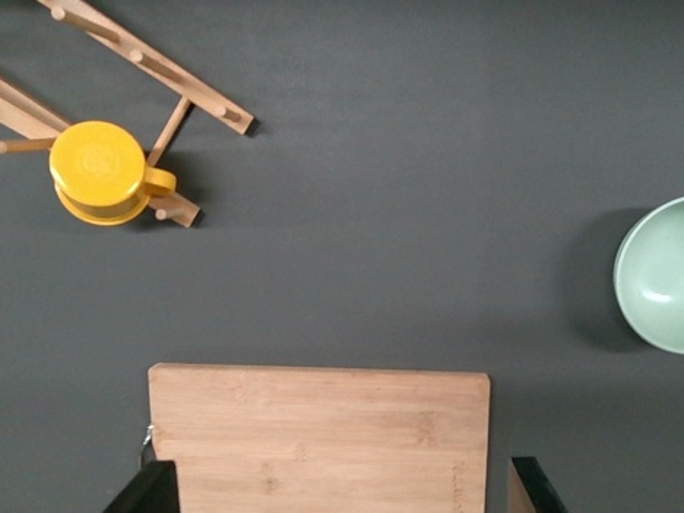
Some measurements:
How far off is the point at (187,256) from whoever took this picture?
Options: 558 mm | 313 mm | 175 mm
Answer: 558 mm
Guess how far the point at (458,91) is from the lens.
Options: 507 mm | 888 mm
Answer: 507 mm
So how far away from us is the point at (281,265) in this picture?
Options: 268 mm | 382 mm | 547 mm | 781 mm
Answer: 547 mm
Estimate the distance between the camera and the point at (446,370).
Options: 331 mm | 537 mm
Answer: 537 mm
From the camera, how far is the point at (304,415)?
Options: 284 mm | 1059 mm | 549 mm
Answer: 549 mm
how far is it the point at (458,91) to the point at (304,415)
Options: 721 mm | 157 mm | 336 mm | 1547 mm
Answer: 336 mm
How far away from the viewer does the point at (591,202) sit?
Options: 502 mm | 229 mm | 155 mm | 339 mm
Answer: 502 mm
